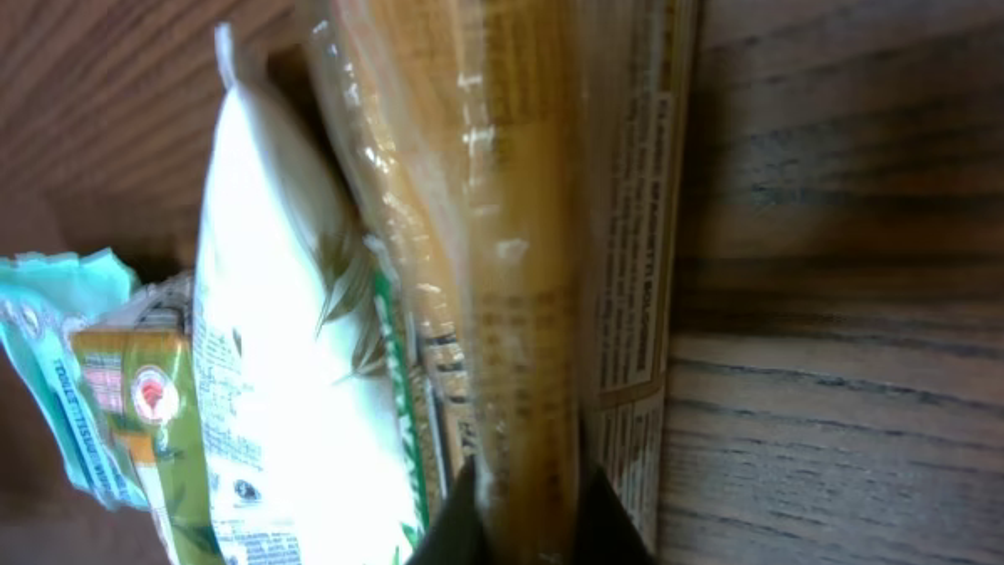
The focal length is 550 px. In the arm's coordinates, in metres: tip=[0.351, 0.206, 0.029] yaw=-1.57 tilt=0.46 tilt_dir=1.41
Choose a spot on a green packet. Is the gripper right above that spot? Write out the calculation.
Green packet: pixel (61, 289)
Spot straight below the gripper: (603, 389)
Offset right in the picture ~ -0.182 m
Offset up in the picture ~ 0.003 m
Picture right, in the arm's axes = (cos(yaw), sin(yaw)) = (cos(-1.57), sin(-1.57)) = (0.001, -1.000)
Picture up, in the arm's axes = (-sin(yaw), cos(yaw)) = (1.000, 0.001)
Move = offset right * picture right + offset up * picture up = -0.182 * (0.001, -1.000) + 0.003 * (1.000, 0.001) = (0.003, 0.182) m
Target = tip + move = (0.351, 0.206) + (0.003, 0.182) = (0.354, 0.388) m
Distance to move = sqrt(0.003**2 + 0.182**2) = 0.182 m
Lined up (within 0.02 m)? 0.182 >= 0.02, so no
